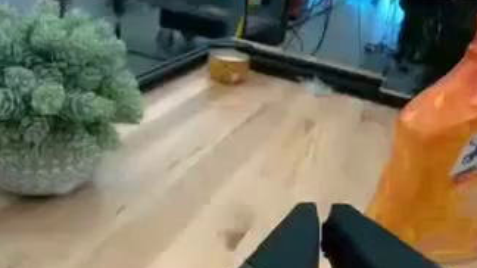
The distance separating the orange spray bottle from the fingertips is 24.6 cm.
